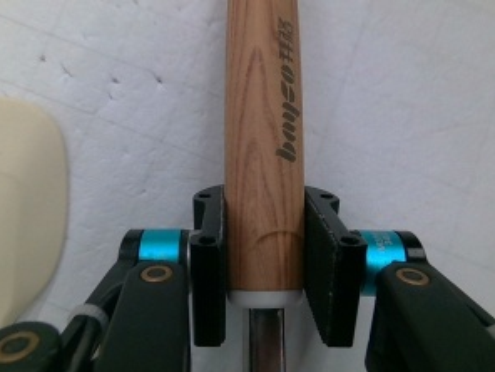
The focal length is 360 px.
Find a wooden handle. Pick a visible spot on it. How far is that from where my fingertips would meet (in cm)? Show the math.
Where the fingertips would meet: pixel (258, 224), depth: about 11.4 cm
Wooden handle: pixel (263, 101), depth: about 8.5 cm
Forward = object depth - fingertip depth = 8.5 - 11.4 = -2.9 cm
Right of the fingertips: about -0.1 cm
Down from the fingertips: about -3.0 cm
Straight-line distance = sqrt(forward^2 + right^2 + down^2) = sqrt((-2.9)^2 + (-0.1)^2 + (-3.0)^2) = 4.2 cm
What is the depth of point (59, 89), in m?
0.118
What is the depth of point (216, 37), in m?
0.119
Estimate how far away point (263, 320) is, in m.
0.084
